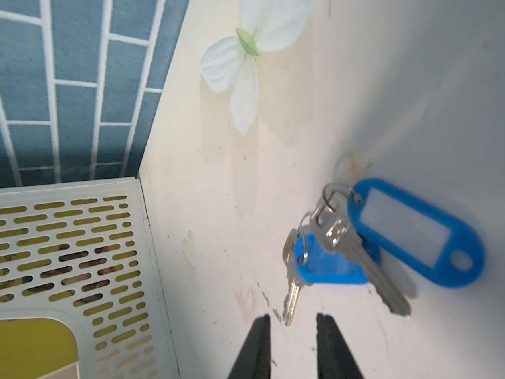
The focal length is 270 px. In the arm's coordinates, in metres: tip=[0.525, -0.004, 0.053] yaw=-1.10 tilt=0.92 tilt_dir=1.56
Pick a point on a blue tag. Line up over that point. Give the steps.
Blue tag: pixel (435, 243)
Spot straight below the gripper: (354, 291)
Gap right in the image ~ 0.032 m
Gap up in the image ~ 0.028 m
Image right, in the arm's axes = (cos(yaw), sin(yaw)) = (cos(-1.10), sin(-1.10)) = (0.454, -0.891)
Image up, in the arm's axes = (-sin(yaw), cos(yaw)) = (0.891, 0.454)
Move = gap right * image right + gap up * image up = 0.032 * (0.454, -0.891) + 0.028 * (0.891, 0.454) = (0.039, -0.016) m
Goal = tip + move = (0.525, -0.004) + (0.039, -0.016) = (0.564, -0.020) m
Distance to move = sqrt(0.039**2 + (-0.016)**2) = 0.042 m
Lined up already (within 0.02 m)? 0.042 >= 0.02, so no
